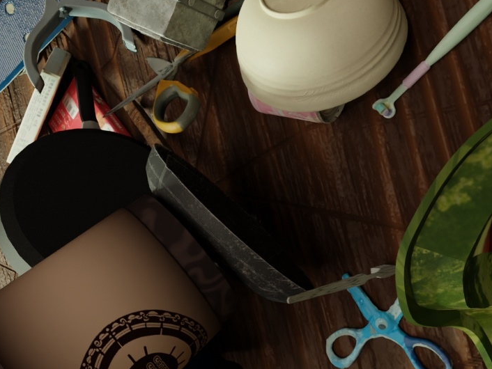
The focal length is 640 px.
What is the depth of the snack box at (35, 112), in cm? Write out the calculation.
Opposite edges: (57, 47), (10, 163)
Real span parallel to the image plane ~ 16.7 cm
Apparent span = sqrt((57 - 10)**2 + (163 - 47)**2) = 125 px
Depth = focal length * real span / apparent span = 640 * 16.7 / 125 = 85.5 cm
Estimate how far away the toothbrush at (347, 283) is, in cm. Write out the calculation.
Opposite edges: (286, 301), (394, 268)
Real span parallel to the image plane ~ 9.6 cm
Apparent span = sqrt((394 - 286)**2 + (301 - 268)**2) = 113 px
Depth = focal length * real span / apparent span = 640 * 9.6 / 113 = 54.4 cm
